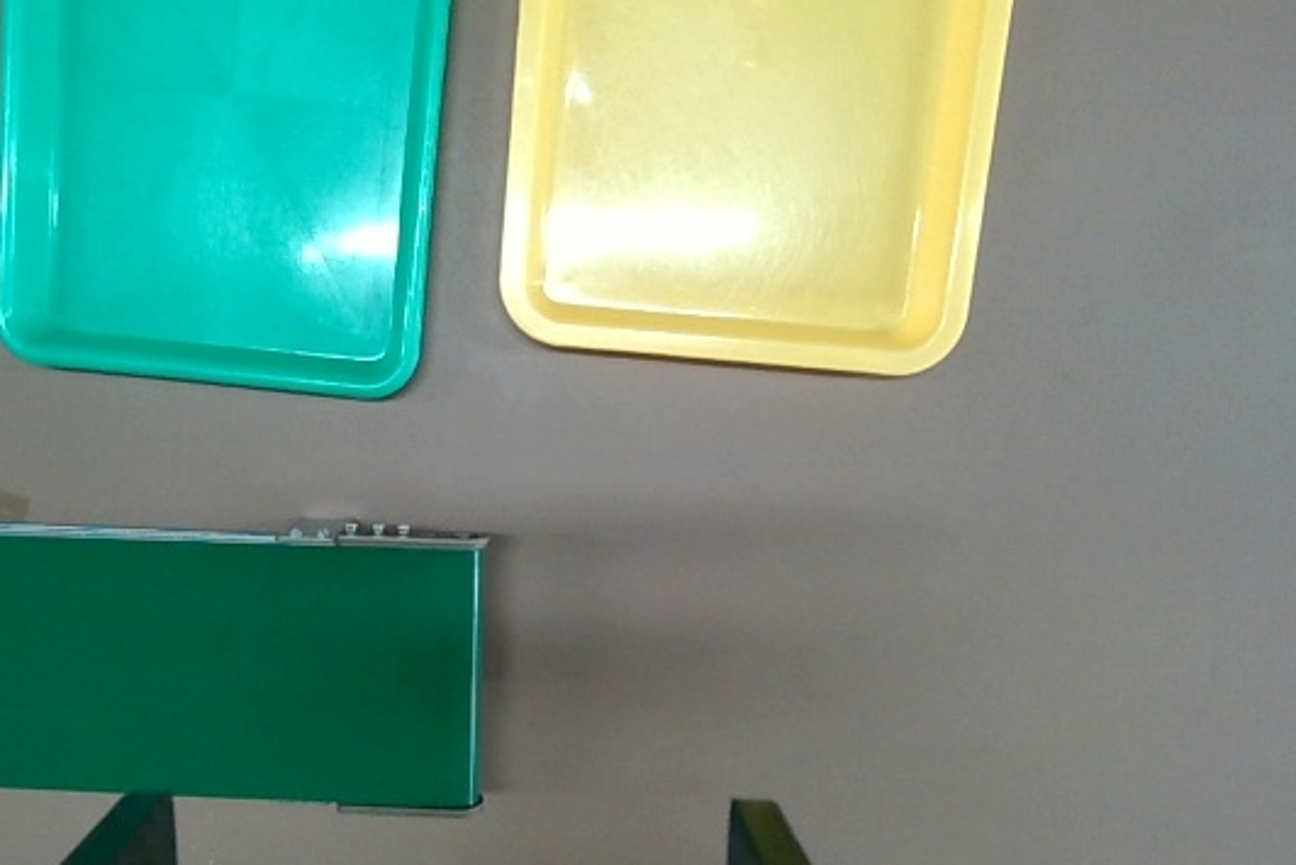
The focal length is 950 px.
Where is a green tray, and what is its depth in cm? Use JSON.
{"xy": [227, 54], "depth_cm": 54.8}
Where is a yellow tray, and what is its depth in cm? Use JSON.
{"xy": [751, 123], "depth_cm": 54.3}
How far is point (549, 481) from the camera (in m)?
0.57
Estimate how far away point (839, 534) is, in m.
0.57
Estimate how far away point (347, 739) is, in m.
0.53
